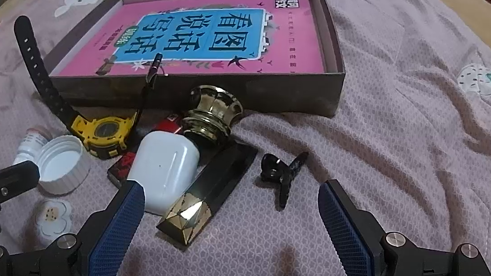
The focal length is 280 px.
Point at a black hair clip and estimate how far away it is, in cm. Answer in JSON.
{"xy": [283, 169], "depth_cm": 17.7}
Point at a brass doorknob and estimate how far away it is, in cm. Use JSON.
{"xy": [214, 117], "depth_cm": 19.1}
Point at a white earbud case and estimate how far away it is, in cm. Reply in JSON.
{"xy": [167, 171], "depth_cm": 17.6}
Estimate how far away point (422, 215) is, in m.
0.145
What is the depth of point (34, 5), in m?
0.470
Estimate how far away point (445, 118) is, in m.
0.189
